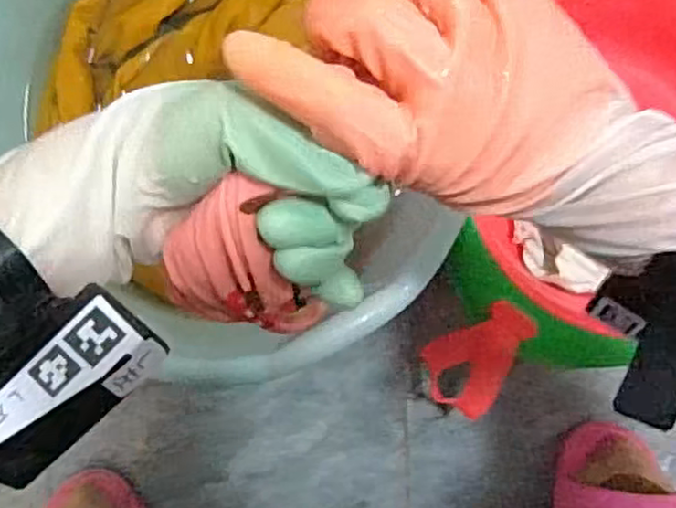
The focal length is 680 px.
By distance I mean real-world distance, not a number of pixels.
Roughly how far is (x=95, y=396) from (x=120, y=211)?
0.067m

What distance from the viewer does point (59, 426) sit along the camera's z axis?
0.227m

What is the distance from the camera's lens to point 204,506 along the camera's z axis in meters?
0.578

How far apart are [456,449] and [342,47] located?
0.448m

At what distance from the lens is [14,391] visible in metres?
0.222

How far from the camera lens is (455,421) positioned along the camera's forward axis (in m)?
0.582

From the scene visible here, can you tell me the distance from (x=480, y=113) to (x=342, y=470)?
1.406ft

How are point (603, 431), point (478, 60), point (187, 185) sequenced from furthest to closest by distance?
1. point (603, 431)
2. point (187, 185)
3. point (478, 60)

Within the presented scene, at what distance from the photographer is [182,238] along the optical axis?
262 mm

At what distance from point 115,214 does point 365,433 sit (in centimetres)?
38.4

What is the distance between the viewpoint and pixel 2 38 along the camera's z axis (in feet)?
1.462

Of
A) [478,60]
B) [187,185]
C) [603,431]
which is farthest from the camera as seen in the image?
[603,431]

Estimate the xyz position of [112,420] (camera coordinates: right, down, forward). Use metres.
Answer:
(-0.185, 0.137, 0.561)

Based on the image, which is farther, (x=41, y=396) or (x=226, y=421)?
(x=226, y=421)

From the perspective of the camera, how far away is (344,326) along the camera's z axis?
1.388 ft

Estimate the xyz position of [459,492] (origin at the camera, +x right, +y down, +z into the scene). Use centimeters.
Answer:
(10.4, 20.4, 58.5)

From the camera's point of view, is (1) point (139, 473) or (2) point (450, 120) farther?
(1) point (139, 473)

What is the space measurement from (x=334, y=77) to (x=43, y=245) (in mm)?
118

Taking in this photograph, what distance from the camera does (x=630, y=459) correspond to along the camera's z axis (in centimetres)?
55.6

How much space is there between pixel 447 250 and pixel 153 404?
0.286 m

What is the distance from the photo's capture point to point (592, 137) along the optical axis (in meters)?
0.245

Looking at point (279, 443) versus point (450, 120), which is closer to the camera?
point (450, 120)

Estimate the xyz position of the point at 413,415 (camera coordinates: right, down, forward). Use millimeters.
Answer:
(64, 137, 581)
